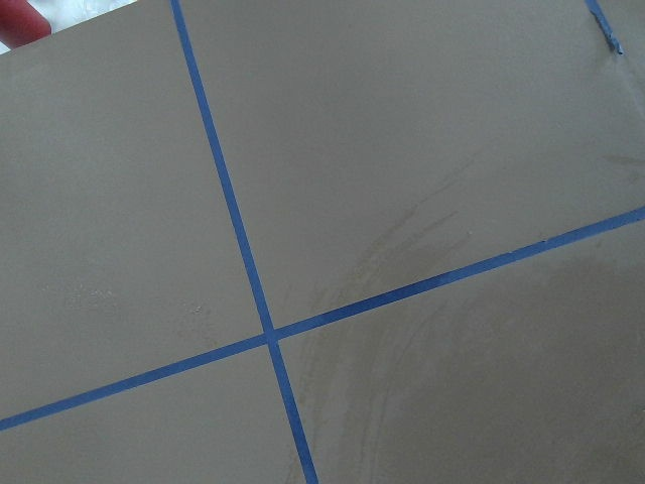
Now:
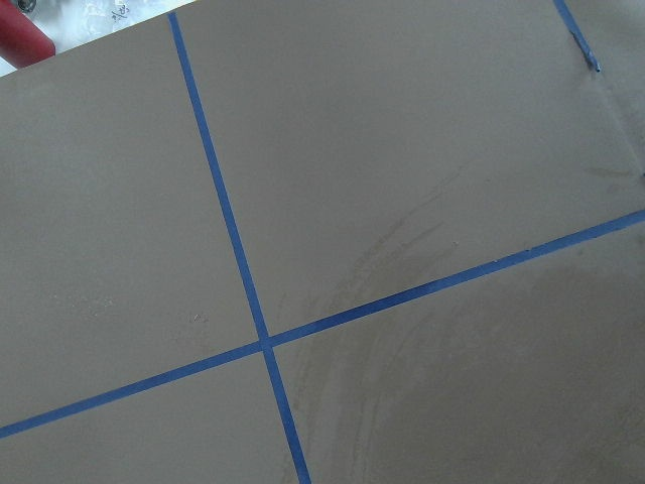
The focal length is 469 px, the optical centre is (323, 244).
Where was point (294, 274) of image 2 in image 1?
[300, 265]
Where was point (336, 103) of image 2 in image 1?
[344, 86]
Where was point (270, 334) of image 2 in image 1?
[275, 326]
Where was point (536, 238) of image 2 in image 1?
[553, 229]
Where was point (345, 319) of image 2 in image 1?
[353, 311]
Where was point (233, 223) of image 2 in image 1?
[237, 211]
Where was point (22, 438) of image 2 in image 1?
[21, 431]
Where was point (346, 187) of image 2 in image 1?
[354, 174]
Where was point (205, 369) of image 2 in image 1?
[208, 362]
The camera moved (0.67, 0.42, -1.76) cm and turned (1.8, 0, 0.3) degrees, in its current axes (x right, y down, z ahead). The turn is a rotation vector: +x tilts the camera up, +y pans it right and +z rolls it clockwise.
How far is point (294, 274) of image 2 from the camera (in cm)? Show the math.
In image 1: (300, 265)
Lens distortion: small
With the camera's turn undone = (300, 265) rotated by (-1.8, 0, -0.3) degrees = (300, 280)
Shift in x = 300 − 294 = 6 px, too small to triangulate
Estimated depth ≈ 46.5 cm
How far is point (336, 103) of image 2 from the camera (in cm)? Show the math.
In image 1: (344, 86)
Lens distortion: small
With the camera's turn undone = (344, 86) rotated by (-1.8, 0, -0.3) degrees = (343, 102)
Shift in x = 343 − 336 = 7 px, too small to triangulate
Estimated depth ≈ 49.7 cm
